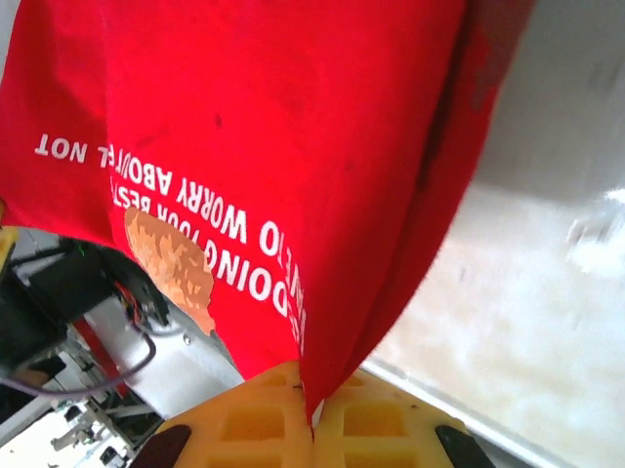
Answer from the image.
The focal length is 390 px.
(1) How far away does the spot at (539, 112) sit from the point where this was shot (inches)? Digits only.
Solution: 3.6
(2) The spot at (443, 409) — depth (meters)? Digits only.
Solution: 0.180
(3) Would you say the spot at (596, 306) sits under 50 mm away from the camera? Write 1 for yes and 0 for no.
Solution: 0
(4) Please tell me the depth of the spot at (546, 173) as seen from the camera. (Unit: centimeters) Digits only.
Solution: 9.8
